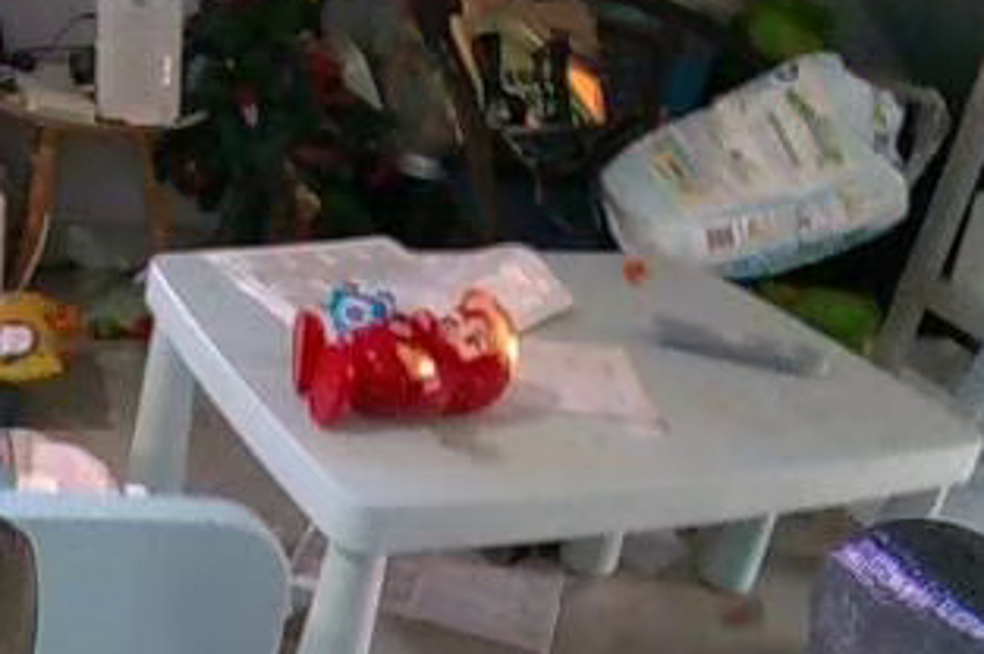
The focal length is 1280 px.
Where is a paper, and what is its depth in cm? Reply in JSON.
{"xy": [290, 278], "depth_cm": 129.2}
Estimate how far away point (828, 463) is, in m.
1.139
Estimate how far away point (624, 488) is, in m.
1.035
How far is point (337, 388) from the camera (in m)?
1.011
